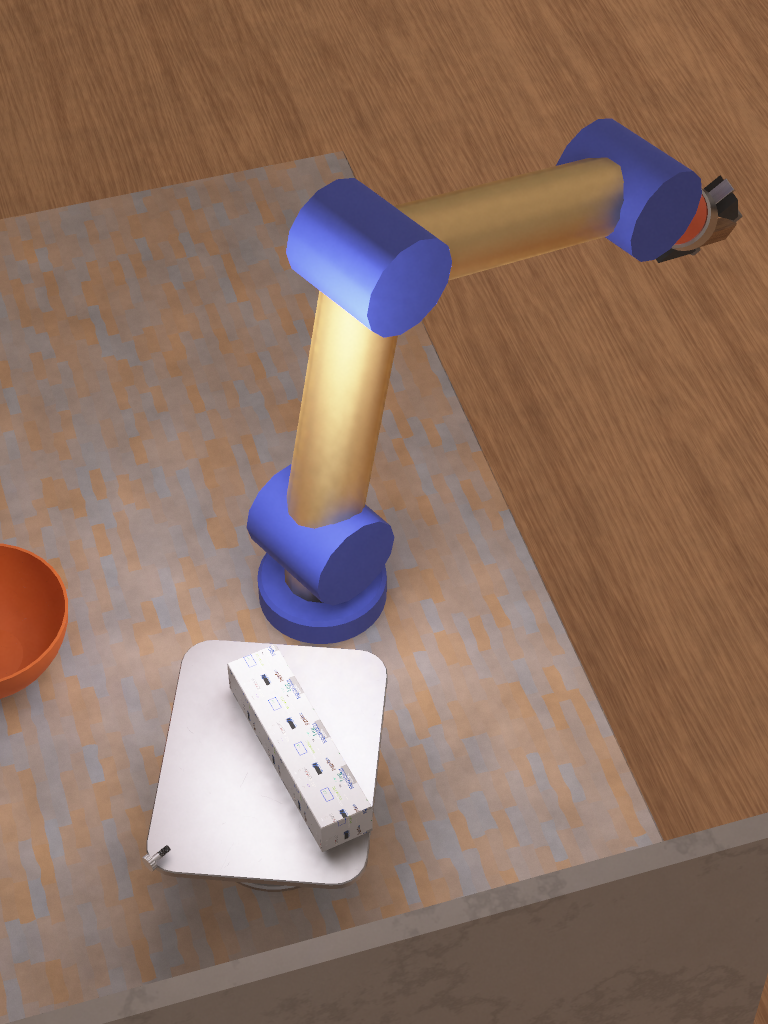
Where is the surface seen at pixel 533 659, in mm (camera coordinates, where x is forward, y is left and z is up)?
(1952, -145, -143)

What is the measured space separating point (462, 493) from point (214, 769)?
1.612 feet

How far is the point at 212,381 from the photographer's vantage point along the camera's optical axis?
7.217ft

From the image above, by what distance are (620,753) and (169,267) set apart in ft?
2.683

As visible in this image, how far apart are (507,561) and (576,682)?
0.162 m

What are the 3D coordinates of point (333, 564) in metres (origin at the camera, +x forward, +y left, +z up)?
(1.877, 0.047, -0.049)

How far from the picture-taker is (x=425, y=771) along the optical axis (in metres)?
1.868

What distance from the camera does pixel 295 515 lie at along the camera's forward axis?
1.885 m

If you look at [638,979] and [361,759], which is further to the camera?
[361,759]

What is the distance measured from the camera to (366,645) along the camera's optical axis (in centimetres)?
196.4

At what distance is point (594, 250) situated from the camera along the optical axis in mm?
3622

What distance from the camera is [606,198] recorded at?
6.048 ft

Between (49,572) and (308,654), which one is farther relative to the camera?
(49,572)

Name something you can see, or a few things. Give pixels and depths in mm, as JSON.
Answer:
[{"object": "bolt", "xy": [155, 858], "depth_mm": 1660}]

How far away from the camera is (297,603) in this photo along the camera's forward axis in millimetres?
1953

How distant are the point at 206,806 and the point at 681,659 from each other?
1.449m

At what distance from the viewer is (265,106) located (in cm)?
389.6

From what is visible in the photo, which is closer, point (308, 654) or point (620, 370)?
point (308, 654)
